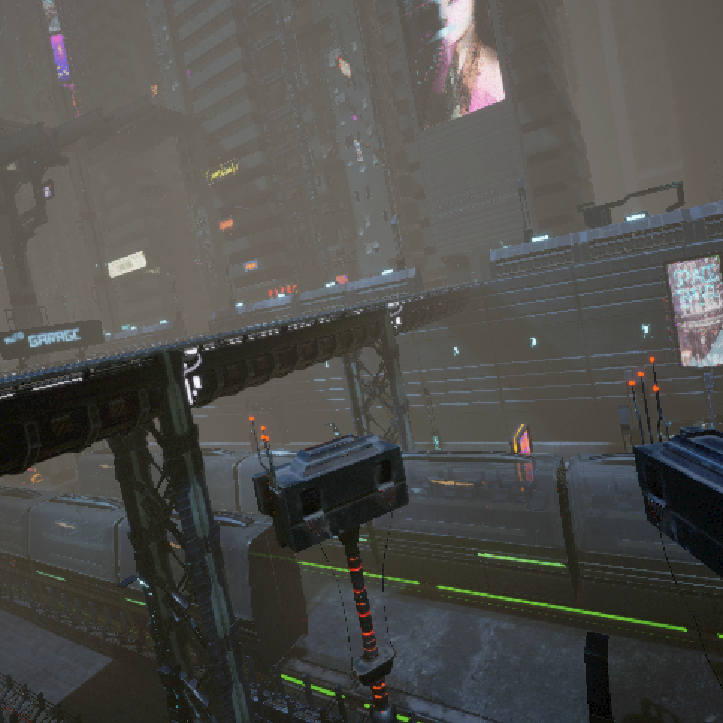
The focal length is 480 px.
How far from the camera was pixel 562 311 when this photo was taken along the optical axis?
108 ft

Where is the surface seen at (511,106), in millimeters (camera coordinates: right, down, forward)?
(13109, -22421, 41294)

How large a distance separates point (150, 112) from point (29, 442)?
5510cm

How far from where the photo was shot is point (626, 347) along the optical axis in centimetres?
3159

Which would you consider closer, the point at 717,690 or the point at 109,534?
the point at 717,690

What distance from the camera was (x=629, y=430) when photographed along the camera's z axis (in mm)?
21178

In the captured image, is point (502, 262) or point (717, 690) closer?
point (717, 690)

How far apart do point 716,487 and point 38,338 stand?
40.7 metres

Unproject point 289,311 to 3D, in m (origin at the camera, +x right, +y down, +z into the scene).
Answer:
(-6.90, -4.80, 44.53)

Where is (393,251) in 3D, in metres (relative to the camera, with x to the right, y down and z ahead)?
(3.39, -11.99, 51.29)

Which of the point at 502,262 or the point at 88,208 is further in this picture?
the point at 88,208

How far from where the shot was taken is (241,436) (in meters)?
50.7

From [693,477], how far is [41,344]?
4041cm

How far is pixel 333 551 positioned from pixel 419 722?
29.0ft

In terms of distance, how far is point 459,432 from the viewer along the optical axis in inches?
1513

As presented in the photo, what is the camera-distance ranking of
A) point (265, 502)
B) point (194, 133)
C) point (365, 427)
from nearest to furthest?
point (265, 502) < point (365, 427) < point (194, 133)

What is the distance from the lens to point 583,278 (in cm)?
3190

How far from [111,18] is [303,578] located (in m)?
81.6

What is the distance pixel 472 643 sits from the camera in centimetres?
1903

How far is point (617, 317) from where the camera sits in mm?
31460

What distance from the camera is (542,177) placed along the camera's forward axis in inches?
1740

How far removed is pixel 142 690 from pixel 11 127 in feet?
218

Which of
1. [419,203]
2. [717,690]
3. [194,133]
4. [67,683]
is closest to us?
[717,690]
